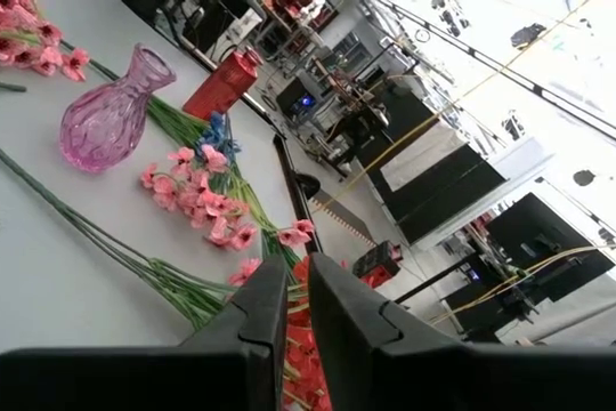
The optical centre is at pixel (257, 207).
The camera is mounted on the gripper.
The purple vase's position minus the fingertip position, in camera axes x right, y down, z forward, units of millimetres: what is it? (-136, -87, 181)
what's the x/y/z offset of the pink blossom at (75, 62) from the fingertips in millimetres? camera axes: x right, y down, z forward (-209, -174, 280)
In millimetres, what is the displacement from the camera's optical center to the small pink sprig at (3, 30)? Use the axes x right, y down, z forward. (-207, -142, 291)
